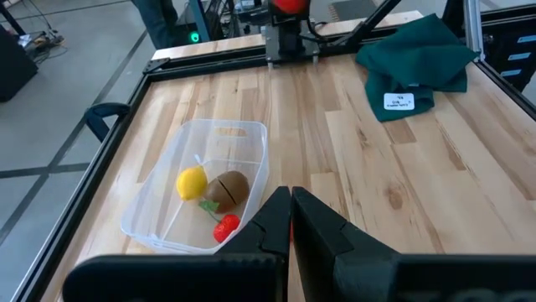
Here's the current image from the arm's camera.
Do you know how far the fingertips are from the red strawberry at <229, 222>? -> around 0.288 m
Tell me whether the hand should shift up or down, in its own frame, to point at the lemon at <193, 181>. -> down
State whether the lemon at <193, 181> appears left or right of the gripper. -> left
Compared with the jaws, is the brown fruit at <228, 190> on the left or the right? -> left
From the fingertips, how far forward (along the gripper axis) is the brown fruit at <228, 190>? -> around 0.261 m
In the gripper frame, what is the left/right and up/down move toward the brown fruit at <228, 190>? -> 0.073 m left and 0.131 m down
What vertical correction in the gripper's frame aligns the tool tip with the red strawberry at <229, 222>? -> 0.165 m down
